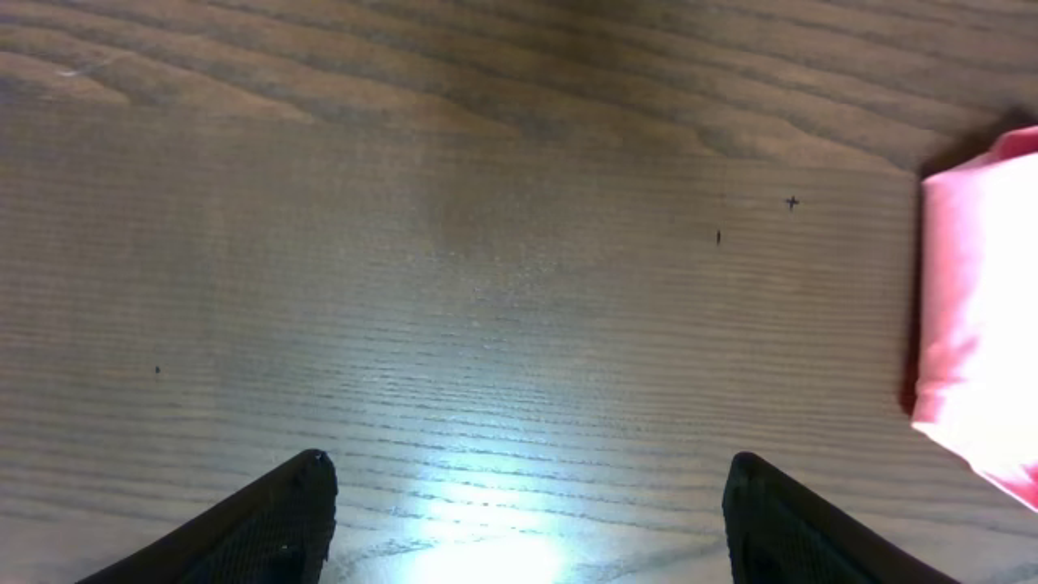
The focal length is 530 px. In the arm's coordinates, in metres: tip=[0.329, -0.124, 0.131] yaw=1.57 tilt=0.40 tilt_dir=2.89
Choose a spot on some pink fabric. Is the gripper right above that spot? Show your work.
Pink fabric: at (975, 414)
Where the gripper would land: (487, 347)
Gap right in the image ≈ 0.228 m
Gap up in the image ≈ -0.030 m
Image right, in the arm's axes = (cos(yaw), sin(yaw)) = (cos(1.57), sin(1.57)) = (0.001, 1.000)
Image up, in the arm's axes = (-sin(yaw), cos(yaw)) = (-1.000, 0.001)
Move = gap right × image right + gap up × image up = 0.228 × (0.001, 1.000) + (-0.030) × (-1.000, 0.001) = (0.030, 0.228) m
Target = tip + move = (0.329, -0.124) + (0.030, 0.228) = (0.359, 0.104) m
Distance to move = √(0.030² + 0.228²) = 0.230 m
Lined up (within 0.02 m)? 0.230 ≥ 0.02, so no
